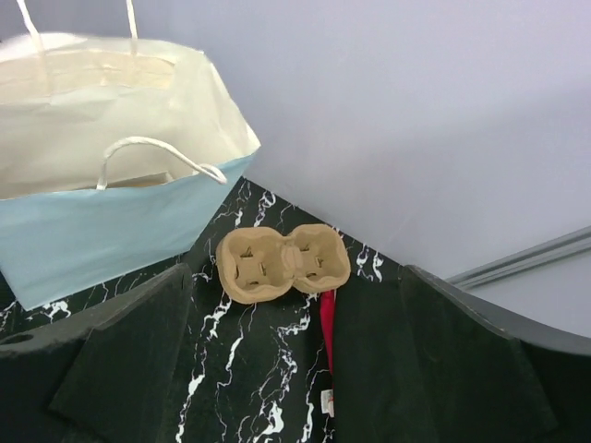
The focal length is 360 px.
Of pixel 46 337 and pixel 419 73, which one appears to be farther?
pixel 419 73

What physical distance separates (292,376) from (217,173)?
365 mm

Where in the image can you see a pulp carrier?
[283,264]

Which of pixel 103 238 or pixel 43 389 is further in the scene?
pixel 103 238

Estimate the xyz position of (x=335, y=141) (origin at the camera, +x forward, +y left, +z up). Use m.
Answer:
(0.541, -0.055, 0.125)

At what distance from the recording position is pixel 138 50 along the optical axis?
32.8 cm

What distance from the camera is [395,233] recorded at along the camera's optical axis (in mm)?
683

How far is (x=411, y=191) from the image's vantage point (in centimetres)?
58.6

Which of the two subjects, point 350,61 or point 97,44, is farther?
point 350,61

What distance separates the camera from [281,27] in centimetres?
42.1

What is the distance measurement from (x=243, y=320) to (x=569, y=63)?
51.3cm

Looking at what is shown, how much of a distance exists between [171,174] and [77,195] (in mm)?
290

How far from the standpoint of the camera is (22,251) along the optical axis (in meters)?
0.28

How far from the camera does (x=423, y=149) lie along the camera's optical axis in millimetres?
514

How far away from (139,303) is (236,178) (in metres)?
0.27

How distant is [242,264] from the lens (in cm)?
54.3

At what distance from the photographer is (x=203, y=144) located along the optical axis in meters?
0.39

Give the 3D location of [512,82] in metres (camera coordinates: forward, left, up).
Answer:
(0.411, -0.245, 0.164)
